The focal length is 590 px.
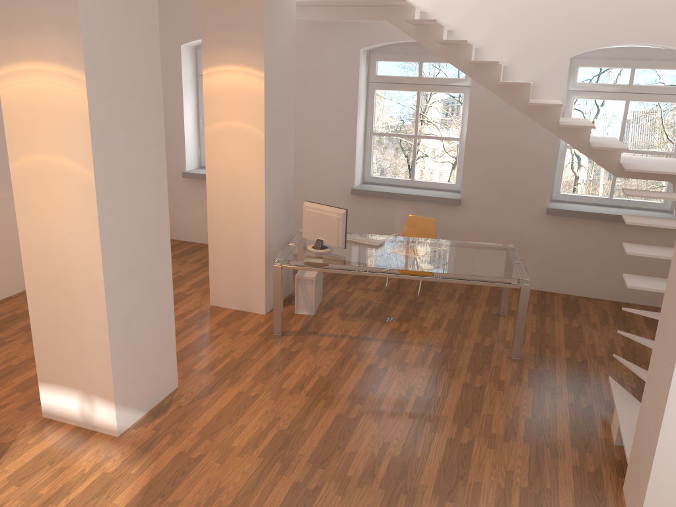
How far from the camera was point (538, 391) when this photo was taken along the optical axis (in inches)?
183

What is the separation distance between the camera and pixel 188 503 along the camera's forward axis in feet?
10.9

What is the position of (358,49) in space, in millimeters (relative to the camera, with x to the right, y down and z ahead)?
(241, -2370, 6789)

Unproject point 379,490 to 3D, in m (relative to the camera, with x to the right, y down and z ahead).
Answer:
(0.25, 1.41, 3.48)

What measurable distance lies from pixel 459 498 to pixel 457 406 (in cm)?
102

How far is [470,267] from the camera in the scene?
5211 mm

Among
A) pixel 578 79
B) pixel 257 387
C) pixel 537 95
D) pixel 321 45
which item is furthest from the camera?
pixel 578 79

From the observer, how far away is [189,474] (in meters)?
3.56

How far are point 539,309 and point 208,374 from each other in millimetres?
3598

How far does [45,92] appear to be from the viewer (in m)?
3.33

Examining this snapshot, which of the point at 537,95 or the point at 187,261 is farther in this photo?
the point at 187,261

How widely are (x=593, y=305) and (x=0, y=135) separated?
644cm

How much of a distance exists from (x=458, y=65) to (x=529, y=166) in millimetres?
1467

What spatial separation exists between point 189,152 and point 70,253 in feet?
15.3

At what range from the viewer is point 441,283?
6.98m

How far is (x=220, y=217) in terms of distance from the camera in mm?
5773

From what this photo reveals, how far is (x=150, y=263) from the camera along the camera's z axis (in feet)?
13.1

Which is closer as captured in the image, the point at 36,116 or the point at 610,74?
the point at 36,116

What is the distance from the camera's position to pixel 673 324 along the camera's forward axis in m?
2.94

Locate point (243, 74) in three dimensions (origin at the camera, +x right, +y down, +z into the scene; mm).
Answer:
(-850, -1613, 5289)

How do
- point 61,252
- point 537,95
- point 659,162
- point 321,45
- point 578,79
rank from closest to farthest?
point 61,252 → point 659,162 → point 537,95 → point 321,45 → point 578,79

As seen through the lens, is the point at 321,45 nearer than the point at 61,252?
No

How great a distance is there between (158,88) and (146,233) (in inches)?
37.7
